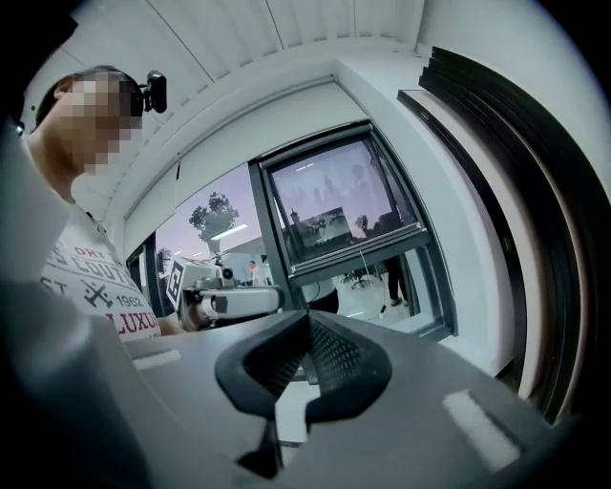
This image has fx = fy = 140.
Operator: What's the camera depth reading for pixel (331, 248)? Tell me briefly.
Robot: Around 31.6 inches.
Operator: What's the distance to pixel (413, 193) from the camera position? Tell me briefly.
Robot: Close to 27.6 inches.
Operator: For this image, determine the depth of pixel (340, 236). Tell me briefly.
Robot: About 31.6 inches from the camera.
